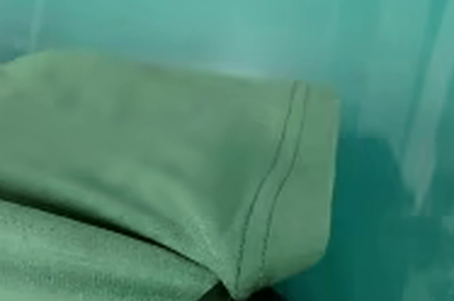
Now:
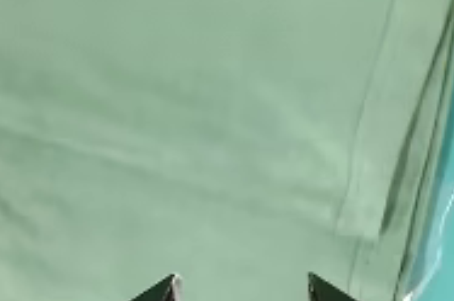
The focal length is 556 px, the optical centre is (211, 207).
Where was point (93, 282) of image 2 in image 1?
out of view
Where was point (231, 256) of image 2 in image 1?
out of view
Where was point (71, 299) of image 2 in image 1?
out of view
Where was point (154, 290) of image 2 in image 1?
on the gripper
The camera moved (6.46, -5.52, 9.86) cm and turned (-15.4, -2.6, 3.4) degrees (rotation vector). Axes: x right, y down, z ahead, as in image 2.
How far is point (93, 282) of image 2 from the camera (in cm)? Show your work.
Match in image 1: out of view, so can't triangulate
Depth: about 34.8 cm
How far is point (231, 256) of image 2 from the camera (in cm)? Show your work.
Match in image 1: out of view, so can't triangulate
Depth: about 30.6 cm
